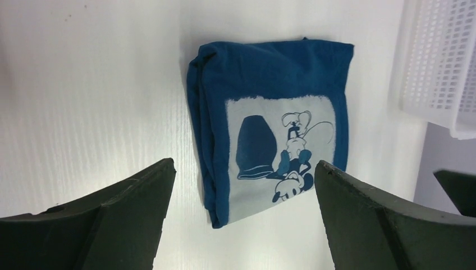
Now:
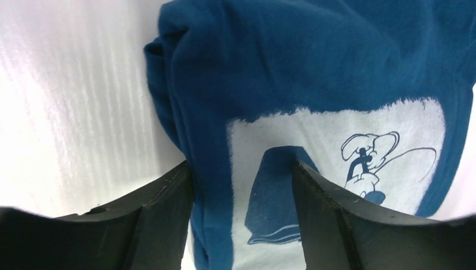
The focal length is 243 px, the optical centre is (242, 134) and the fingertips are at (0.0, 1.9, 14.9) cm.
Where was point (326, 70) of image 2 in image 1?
[269, 76]
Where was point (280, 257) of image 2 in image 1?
[257, 191]
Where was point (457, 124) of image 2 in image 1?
[340, 110]
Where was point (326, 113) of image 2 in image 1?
[272, 99]
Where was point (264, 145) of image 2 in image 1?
[243, 114]
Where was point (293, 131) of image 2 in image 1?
[257, 107]
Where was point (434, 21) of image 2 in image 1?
[316, 57]
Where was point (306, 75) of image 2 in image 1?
[260, 79]
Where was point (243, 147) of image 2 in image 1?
[233, 114]
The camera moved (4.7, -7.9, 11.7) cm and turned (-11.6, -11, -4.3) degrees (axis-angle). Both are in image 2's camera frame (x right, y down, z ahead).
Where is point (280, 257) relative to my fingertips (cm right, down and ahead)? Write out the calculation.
In image 1: (257, 191)
Lens distortion: small
Without the rotation = (257, 191) rotated by (11.6, 11, 4.3) degrees = (301, 144)
Disparity in y = 144 − 257 = -113 px
Pixels from centre = 144 − 134 = 10 px
Depth = (focal length × move down − pixels from centre × move ahead) ÷ disparity = (243 × (-7.9) − 10 × 11.7) ÷ (-113) = (-1919.7 − 117) ÷ (-113) = -2036.7 ÷ (-113) = 18.0 cm
Right of the camera = (x − centre x) × depth ÷ focal length = (280 − 242) × 18.0 ÷ 243 = 2.8 cm
Down from the camera = (y − centre y) × depth ÷ focal length = (257 − 134) × 18.0 ÷ 243 = 9.1 cm
From the fingertips = (right, down, depth) − fingertips = (2.8, 9.1, 18.0) − (0.0, 1.9, 14.9) = (2.8, 7.2, 3.1) cm
Would closing now pinch that exact spot? no
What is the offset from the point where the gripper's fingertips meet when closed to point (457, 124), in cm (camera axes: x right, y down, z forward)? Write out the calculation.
In image 1: (340, 110)
Lens distortion: small
Without the rotation = (340, 110) rotated by (11.6, 11, 4.3) degrees = (409, 64)
Disparity in y = 64 − 124 = -60 px
Pixels from centre = 64 − 134 = -70 px
Depth = (focal length × move down − pixels from centre × move ahead) ÷ disparity = (243 × (-7.9) − (-70) × 11.7) ÷ (-60) = (-1919.7 − (-819)) ÷ (-60) = -1100.7 ÷ (-60) = 18.3 cm
Right of the camera ≈ 16.4 cm
Down from the camera ≈ -0.8 cm
From the fingertips = (right, down, depth) − fingertips = (16.4, -0.8, 18.3) − (0.0, 1.9, 14.9) = (16.4, -2.7, 3.4) cm
Would closing now pinch that exact spot? no
